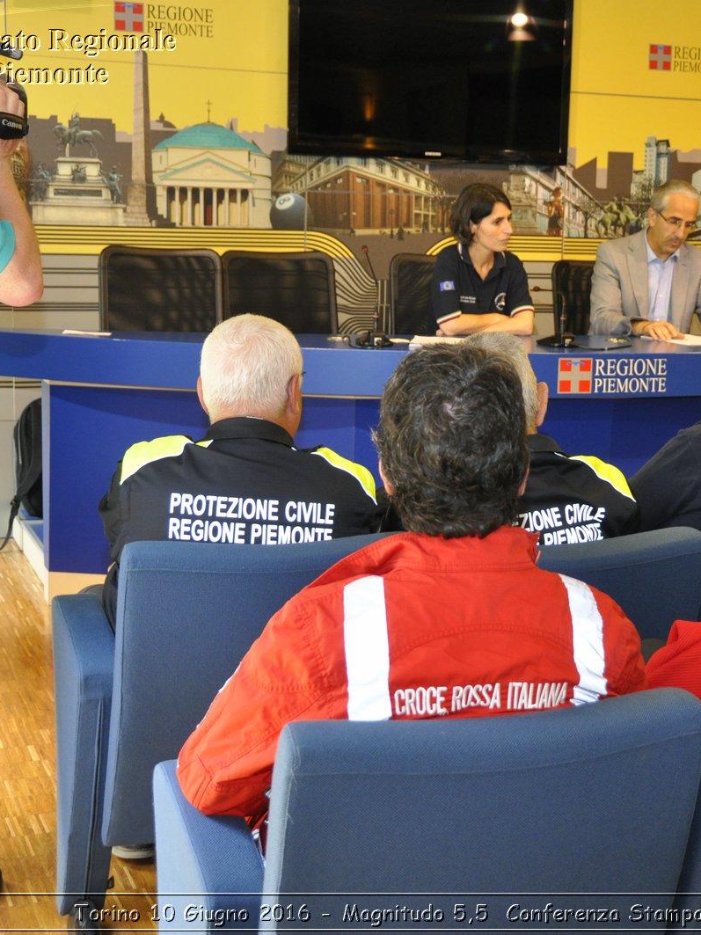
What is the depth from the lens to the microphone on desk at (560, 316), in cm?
439.8
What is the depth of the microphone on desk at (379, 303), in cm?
407.8
